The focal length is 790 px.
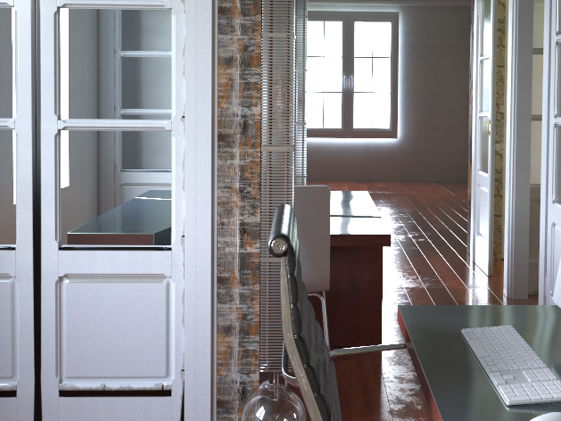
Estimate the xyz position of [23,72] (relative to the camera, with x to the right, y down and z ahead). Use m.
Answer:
(-0.90, -0.49, 2.83)

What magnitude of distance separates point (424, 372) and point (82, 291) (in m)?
1.71

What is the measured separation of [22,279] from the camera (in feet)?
9.63

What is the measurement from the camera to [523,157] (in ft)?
16.1

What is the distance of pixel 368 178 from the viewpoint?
492 inches

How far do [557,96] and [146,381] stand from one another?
249cm

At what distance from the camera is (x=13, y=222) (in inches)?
115

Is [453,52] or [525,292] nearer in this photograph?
[525,292]

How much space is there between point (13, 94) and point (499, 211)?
4362 mm

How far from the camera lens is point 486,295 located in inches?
202

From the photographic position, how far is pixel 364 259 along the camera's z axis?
13.2 feet

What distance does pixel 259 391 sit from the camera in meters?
2.73

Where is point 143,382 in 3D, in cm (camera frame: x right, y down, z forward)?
(-49, 61, 298)

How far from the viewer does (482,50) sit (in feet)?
19.3

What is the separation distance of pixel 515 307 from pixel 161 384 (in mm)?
1455

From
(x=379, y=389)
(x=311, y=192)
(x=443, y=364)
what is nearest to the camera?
(x=443, y=364)

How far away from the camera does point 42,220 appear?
2.90 m

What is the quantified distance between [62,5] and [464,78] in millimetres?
10192

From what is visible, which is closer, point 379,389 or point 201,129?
point 201,129

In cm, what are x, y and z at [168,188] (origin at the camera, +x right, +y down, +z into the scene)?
(-40, -8, 288)

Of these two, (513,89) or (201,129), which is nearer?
(201,129)

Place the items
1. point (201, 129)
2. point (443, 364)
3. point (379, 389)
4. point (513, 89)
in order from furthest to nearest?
point (513, 89), point (379, 389), point (201, 129), point (443, 364)

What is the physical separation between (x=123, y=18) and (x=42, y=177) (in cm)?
63
